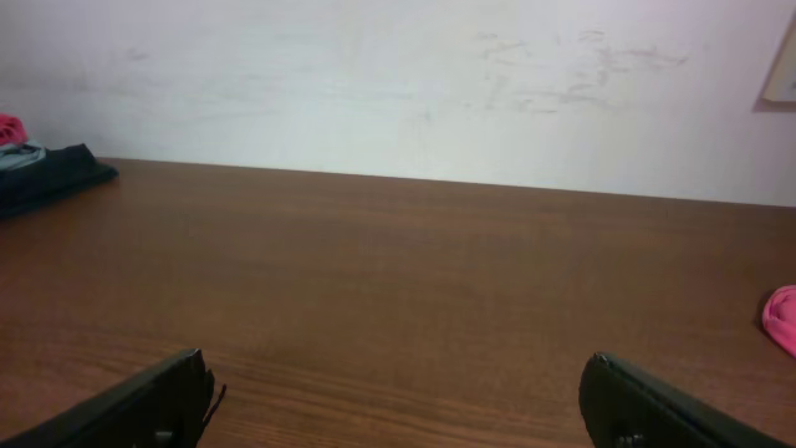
What is the current distance between the fingertips and the wrinkled cloth at column 780, row 305 in mm? Digits only.

435

